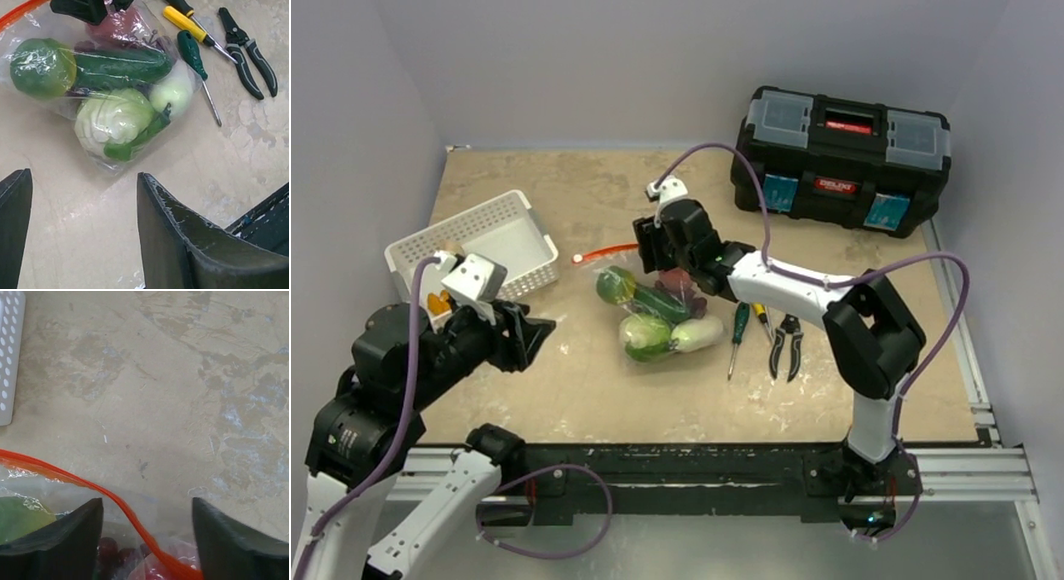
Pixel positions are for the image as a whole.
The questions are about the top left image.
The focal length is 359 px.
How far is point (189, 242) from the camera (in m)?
0.075
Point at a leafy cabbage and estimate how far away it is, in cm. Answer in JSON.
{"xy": [115, 116], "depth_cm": 40.6}
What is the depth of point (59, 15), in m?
0.419
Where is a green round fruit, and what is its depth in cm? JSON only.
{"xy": [43, 68], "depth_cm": 38.0}
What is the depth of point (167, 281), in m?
0.080
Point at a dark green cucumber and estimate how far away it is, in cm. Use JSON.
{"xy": [118, 66], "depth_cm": 41.1}
